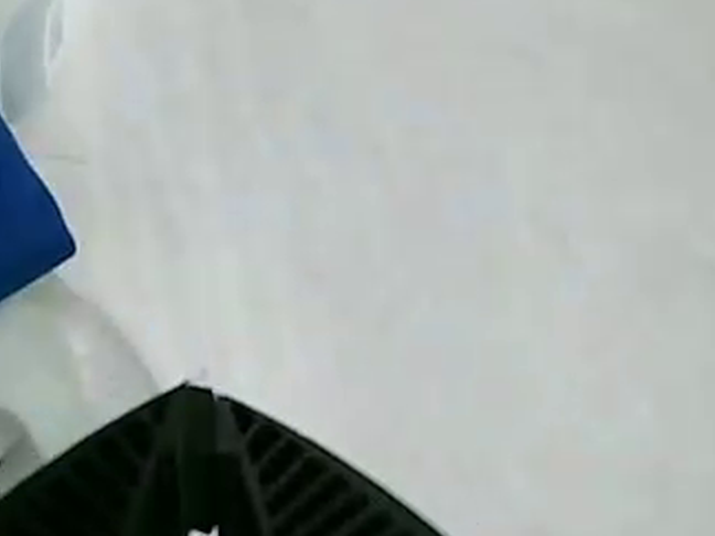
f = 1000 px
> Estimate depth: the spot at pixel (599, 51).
About 6.4 inches from the camera.
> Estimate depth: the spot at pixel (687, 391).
About 7.0 inches from the camera.
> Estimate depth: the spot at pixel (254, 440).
About 4.7 inches from the camera.
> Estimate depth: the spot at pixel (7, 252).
About 6.0 inches from the camera.
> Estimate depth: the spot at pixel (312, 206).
About 6.6 inches from the camera.
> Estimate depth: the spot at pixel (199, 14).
About 6.2 inches from the camera.
